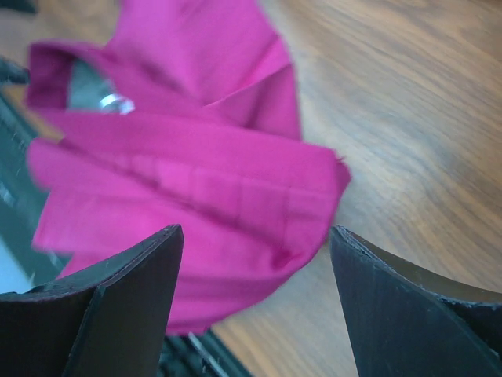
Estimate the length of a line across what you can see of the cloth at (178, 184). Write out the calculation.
True size: about 30.3 cm
Endpoints: (107, 43), (242, 309)
Size in the image = sqrt((242 - 107)^2 + (309 - 43)^2) = 298 px
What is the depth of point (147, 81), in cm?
28.8
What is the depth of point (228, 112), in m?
0.287
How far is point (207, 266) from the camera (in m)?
0.242
